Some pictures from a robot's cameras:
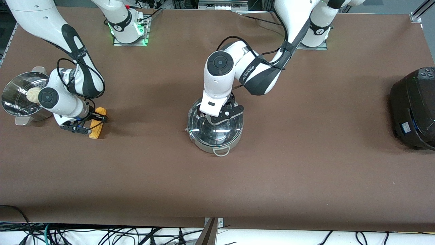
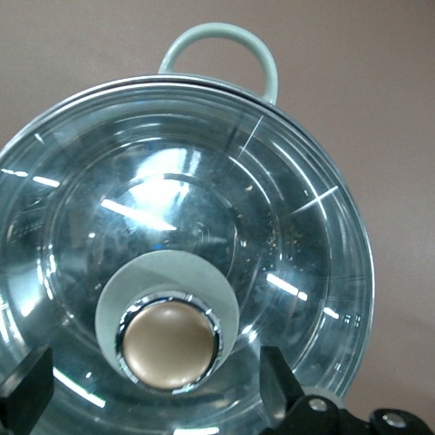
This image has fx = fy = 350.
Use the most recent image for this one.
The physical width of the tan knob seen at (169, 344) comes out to 3.8 cm.
